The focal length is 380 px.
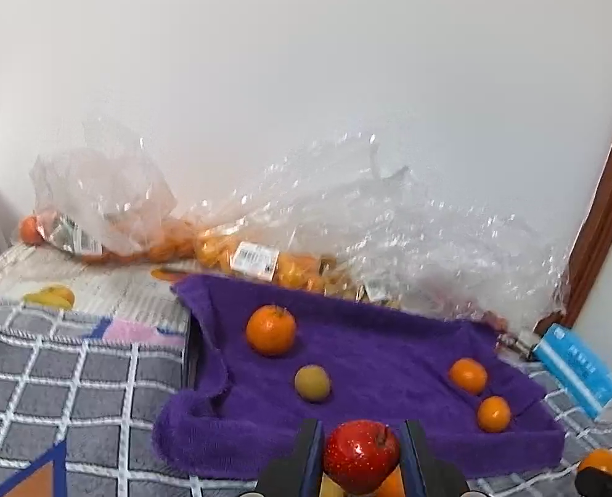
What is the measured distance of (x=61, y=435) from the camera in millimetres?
168

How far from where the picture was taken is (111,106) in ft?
1.509

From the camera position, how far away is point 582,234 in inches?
25.67

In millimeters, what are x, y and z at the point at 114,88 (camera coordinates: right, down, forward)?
(-270, -237, 453)

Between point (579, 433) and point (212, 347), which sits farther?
point (579, 433)

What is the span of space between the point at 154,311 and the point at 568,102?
758 mm

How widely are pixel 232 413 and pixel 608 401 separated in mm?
445

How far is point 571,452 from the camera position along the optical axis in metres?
0.269

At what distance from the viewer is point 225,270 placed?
0.465m

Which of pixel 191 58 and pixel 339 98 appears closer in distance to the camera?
pixel 191 58

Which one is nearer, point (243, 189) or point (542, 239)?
point (243, 189)

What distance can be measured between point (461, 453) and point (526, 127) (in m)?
0.583

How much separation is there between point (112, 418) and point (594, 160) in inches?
34.59

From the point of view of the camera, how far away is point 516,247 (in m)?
0.416

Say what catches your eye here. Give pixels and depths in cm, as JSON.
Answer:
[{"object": "purple towel-lined tray", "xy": [397, 367], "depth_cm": 35.5}]

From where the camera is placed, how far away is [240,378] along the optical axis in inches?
10.49

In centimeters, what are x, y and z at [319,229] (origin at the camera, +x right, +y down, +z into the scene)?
(1.7, -2.5, 49.4)

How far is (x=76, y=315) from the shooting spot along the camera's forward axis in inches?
11.22
